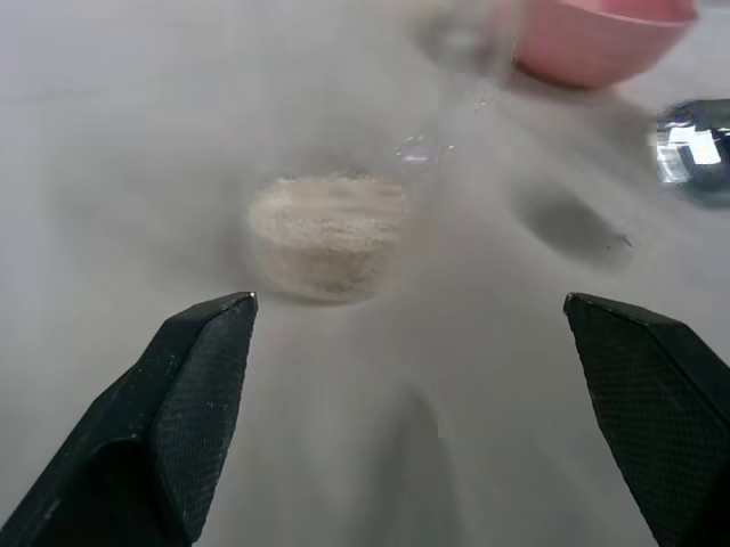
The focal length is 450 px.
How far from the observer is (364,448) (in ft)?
0.395

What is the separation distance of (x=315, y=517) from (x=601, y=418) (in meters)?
0.068

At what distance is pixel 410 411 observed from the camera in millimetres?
129

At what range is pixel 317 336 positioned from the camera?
0.142 metres

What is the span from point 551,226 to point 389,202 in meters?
0.073

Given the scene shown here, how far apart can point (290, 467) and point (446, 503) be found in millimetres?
41

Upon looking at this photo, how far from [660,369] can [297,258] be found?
0.388 feet

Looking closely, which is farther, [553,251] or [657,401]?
[553,251]

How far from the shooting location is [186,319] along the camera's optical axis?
0.076 metres

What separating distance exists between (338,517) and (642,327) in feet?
0.263

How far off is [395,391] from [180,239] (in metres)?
0.092

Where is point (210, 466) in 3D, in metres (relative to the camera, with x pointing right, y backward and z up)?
(-0.025, -0.072, -0.031)

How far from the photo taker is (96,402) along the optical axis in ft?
0.200

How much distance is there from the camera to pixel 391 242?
174 mm

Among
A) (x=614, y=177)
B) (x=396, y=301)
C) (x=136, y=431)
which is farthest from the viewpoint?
(x=614, y=177)

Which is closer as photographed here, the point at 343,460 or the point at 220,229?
the point at 343,460

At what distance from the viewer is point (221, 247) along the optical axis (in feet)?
0.525

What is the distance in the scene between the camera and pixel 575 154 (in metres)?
0.238

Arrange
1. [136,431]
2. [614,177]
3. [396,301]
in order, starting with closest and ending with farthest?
[136,431]
[396,301]
[614,177]

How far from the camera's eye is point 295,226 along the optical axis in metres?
0.169

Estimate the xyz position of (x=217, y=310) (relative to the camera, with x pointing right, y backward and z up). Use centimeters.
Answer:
(-2.7, -8.1, -0.6)

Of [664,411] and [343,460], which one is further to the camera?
[343,460]

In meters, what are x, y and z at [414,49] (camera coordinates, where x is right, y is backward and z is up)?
(0.033, -0.294, 0.149)
